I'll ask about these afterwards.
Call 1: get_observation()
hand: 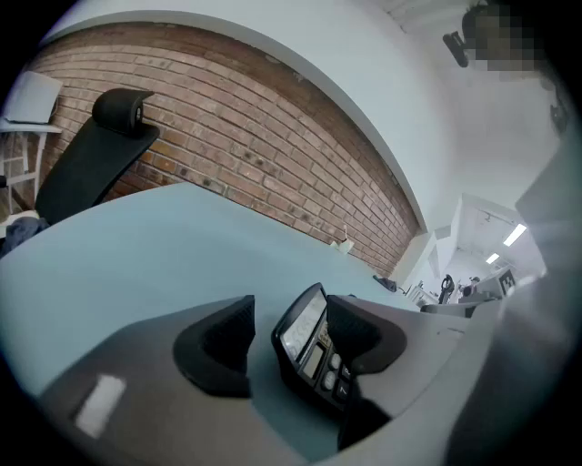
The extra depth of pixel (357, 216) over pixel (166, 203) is 645 mm.
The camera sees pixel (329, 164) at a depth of 679 mm.
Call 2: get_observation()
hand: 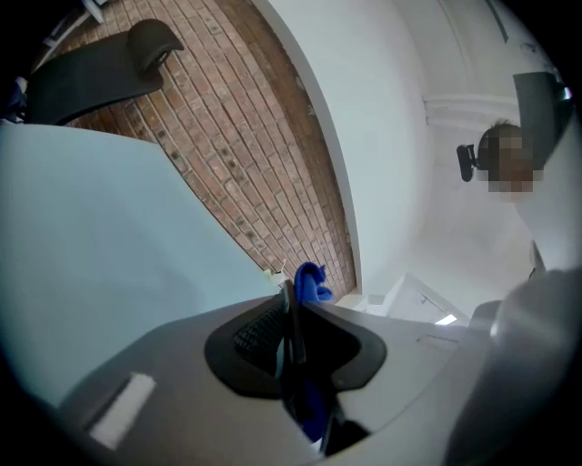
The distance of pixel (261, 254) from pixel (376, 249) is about 989 mm.
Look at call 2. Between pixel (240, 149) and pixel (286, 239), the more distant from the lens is pixel (286, 239).
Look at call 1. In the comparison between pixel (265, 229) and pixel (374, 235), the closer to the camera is pixel (265, 229).
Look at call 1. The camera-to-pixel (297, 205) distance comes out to 705 mm.
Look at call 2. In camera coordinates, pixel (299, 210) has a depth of 796 mm.
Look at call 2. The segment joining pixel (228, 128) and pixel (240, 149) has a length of 103 mm.
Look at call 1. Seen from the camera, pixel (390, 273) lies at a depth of 1451 mm.
